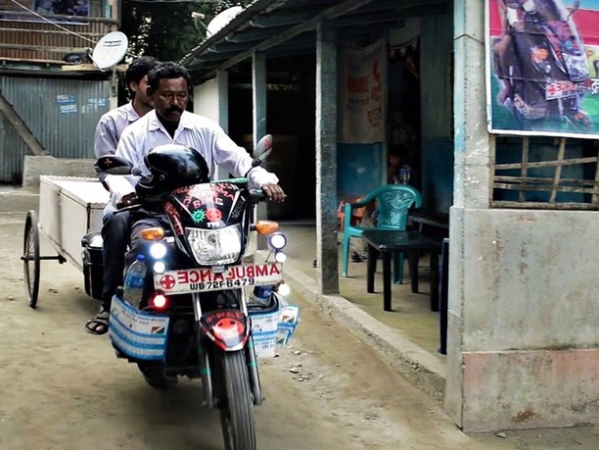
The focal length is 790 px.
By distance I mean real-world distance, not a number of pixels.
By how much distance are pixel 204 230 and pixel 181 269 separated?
0.88ft

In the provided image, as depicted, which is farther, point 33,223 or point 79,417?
point 33,223

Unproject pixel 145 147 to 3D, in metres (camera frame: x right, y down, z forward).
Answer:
(-0.86, -0.43, 4.49)

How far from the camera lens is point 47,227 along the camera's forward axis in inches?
288

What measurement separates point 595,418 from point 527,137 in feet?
5.65

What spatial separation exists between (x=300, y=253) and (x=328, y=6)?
366cm

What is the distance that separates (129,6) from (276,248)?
2071 centimetres

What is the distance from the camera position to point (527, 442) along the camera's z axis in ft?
14.4

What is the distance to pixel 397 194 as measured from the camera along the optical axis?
8.02 metres

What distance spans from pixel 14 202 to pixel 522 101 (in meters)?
11.3

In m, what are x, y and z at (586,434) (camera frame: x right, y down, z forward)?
(1.67, 1.22, 4.52)

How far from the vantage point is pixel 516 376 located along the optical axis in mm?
4502

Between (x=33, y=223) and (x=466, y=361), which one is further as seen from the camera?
(x=33, y=223)

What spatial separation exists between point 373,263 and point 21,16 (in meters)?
13.1

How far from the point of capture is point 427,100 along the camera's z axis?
8.75 m

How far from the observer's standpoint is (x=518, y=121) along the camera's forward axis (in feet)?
14.6

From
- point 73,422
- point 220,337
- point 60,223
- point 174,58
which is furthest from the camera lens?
point 174,58

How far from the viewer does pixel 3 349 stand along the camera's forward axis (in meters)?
5.65

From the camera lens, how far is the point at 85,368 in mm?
5339

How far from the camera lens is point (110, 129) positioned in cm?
546

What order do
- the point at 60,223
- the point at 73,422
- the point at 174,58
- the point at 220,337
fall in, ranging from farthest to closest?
the point at 174,58 → the point at 60,223 → the point at 73,422 → the point at 220,337

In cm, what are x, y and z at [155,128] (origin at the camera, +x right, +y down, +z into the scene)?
(-81, -54, 450)
